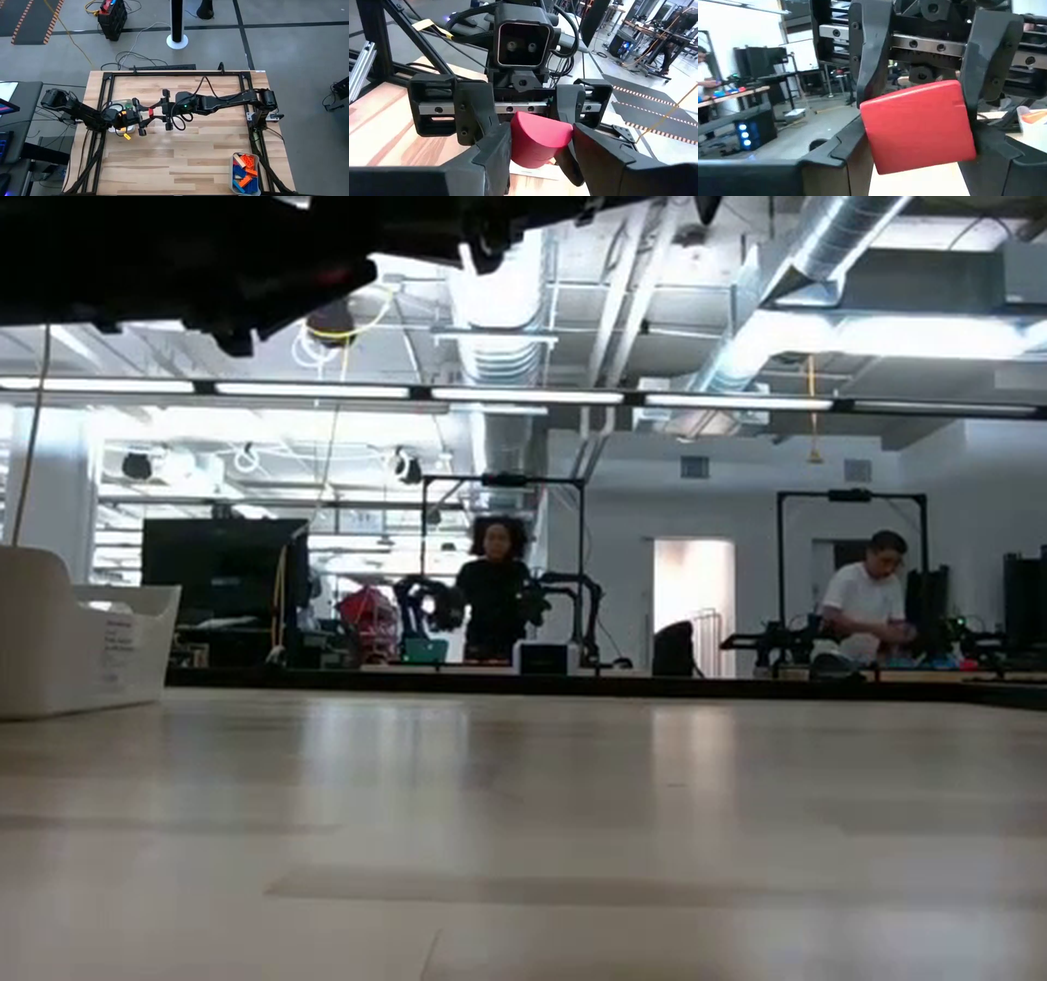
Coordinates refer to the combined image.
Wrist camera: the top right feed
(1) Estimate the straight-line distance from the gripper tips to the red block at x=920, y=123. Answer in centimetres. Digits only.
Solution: 2.8
